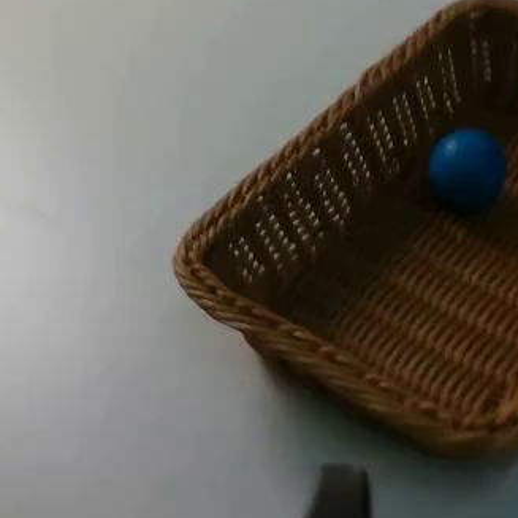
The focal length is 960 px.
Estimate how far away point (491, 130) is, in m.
0.594
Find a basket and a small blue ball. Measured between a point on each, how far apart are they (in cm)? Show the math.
Basket: at (455, 327), depth ≈ 48.9 cm
Small blue ball: at (466, 163), depth ≈ 51.4 cm
Difference in the image plane ≈ 8.6 cm
Depth difference = 51.4 - 48.9 = 2.5 cm
Straight-line distance = √(difference in the image plane² + depth difference²) = √(8.6² + 2.5²) = 9.0 cm
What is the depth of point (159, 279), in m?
0.540
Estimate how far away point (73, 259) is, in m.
0.554
